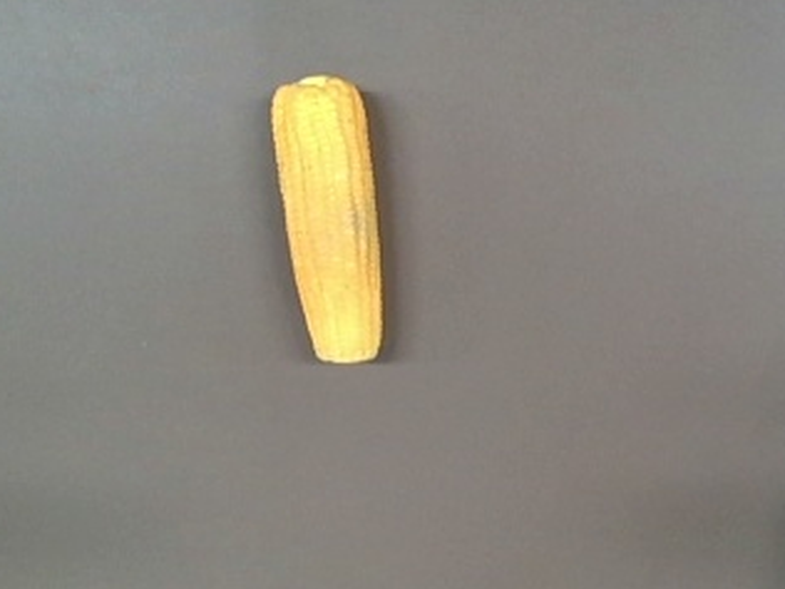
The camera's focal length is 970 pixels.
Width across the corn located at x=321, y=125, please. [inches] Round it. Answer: roughly 2 in
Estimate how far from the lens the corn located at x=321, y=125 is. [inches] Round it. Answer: Maybe 20 in.
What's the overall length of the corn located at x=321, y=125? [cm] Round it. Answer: around 15 cm
